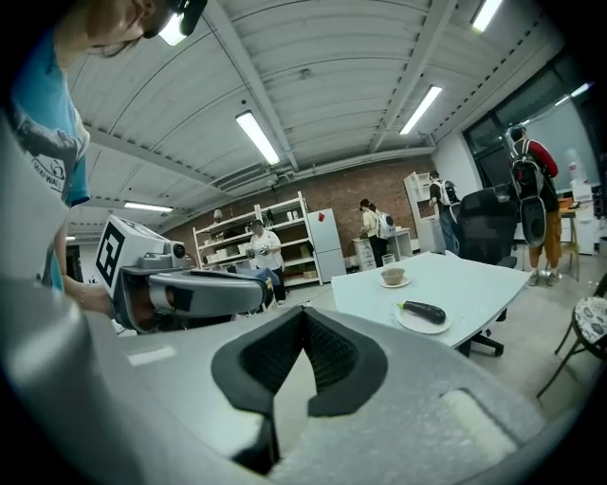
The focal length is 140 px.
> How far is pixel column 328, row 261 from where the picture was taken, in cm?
282
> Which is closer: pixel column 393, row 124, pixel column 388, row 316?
pixel column 388, row 316
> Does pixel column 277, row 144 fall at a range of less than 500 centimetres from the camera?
Yes
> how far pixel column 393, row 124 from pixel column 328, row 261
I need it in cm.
312
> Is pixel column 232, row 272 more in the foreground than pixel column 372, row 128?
Yes
